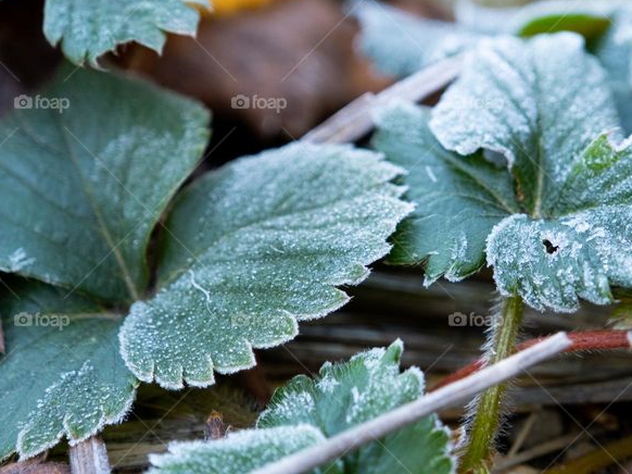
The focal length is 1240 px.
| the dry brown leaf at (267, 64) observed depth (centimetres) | 28 |
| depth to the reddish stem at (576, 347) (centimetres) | 19 |
